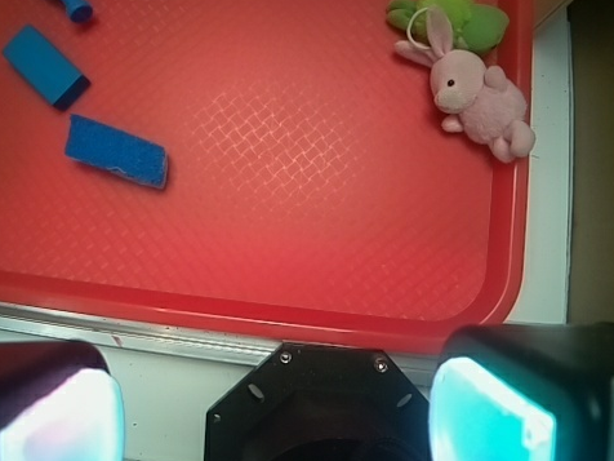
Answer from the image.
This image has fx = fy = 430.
Operator: Distance of the surface at 192,141 relative to the surface at 277,233? Roughly is fine.
Robot: Close to 0.09 m.
Operator: Using depth, how far is the surface at 88,102 from the surface at 570,195? Roughly is fine.
Robot: It's about 0.36 m.
Operator: How far back from the lens is the surface at 9,248? Roughly is fine.
Robot: The camera is 0.28 m from the surface at 9,248.
Operator: Find the depth of the surface at 105,265. Roughly is fine.
Robot: 0.29 m from the camera.
Operator: Tell me if the surface at 192,141 is nearer to the camera than 0.22 m.
Robot: no
Operator: depth of the surface at 88,102
Roughly is fine.
Robot: It's roughly 0.29 m from the lens.
Operator: Checking: how far is the surface at 550,122 from my camera right now? Roughly is fine.
Robot: About 0.32 m from the camera.
Operator: At what distance from the camera does the surface at 570,195 appear? Roughly is fine.
Robot: The surface at 570,195 sits about 0.31 m away.
